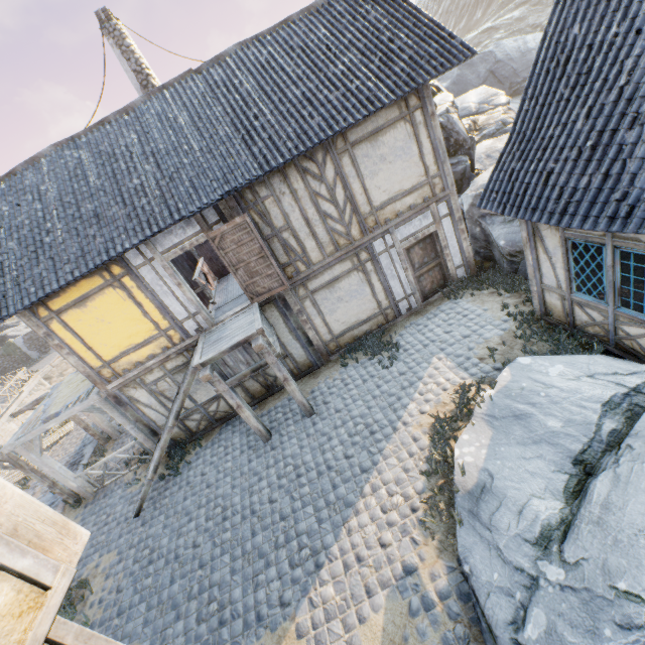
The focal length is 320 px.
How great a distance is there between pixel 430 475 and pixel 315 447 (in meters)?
2.90

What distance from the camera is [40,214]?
827cm

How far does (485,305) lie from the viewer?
9.37 m

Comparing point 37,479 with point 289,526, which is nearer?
point 289,526

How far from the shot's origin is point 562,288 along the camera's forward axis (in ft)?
22.5

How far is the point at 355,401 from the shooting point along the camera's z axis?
866 centimetres

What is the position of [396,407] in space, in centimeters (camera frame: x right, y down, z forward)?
(181, 208, 787)

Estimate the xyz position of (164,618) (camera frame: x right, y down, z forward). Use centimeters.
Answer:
(-309, 579, 632)

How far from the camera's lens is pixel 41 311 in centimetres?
804

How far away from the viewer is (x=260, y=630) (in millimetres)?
5414

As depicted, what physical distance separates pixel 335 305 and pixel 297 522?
5750 millimetres

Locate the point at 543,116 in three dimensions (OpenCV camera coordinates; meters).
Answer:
(4.12, -3.83, 6.00)

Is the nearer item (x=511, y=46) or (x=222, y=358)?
(x=222, y=358)

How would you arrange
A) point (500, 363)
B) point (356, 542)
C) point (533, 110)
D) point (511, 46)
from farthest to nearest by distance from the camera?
point (511, 46) → point (500, 363) → point (533, 110) → point (356, 542)

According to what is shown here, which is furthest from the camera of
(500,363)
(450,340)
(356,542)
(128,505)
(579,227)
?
(128,505)

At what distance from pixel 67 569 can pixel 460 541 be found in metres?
4.87

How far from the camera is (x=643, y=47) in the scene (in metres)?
4.63

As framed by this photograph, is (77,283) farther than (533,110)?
Yes

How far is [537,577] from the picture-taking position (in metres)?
4.02

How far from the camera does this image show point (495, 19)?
46625 millimetres

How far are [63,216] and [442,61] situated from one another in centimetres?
995

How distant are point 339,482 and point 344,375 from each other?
3.36 meters

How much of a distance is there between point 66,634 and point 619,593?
5079 mm
